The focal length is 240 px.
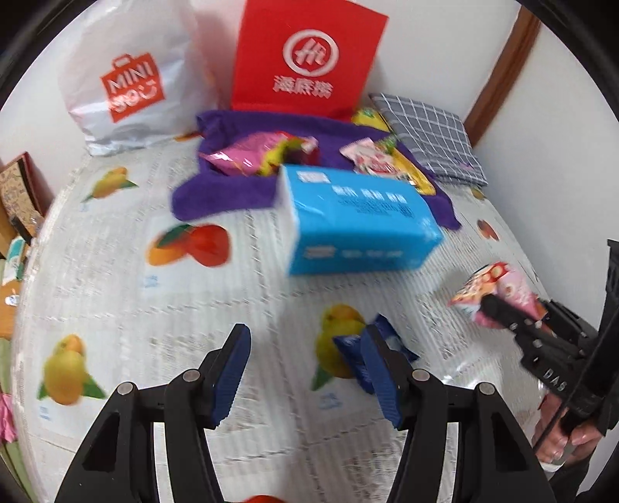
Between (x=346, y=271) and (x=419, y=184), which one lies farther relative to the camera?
(x=419, y=184)

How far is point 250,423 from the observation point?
0.442 ft

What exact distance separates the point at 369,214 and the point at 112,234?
257mm

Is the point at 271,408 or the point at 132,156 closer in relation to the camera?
the point at 271,408

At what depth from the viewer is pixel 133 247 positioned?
188 mm

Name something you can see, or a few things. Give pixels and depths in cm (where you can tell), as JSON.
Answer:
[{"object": "small dark-blue snack sachet", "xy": [356, 348]}, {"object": "folded grey checked cloth", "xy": [433, 139], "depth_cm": 44.5}, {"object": "rumpled purple towel", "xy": [217, 194], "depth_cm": 21.6}]

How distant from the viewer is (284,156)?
212mm

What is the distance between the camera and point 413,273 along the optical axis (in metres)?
0.25

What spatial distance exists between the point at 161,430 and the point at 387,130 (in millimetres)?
557

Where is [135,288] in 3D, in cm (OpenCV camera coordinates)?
(-14.5, 1.7, 16.8)

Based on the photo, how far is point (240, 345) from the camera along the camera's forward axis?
0.330 feet

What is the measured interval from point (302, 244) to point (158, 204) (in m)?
0.18

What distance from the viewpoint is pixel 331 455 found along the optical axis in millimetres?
131

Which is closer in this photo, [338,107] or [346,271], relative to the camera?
[346,271]

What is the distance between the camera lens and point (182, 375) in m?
0.07

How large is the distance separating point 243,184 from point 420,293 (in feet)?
0.70

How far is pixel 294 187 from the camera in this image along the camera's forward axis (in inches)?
7.45

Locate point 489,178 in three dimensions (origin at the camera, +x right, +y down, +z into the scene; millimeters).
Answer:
(585, -283, 540)
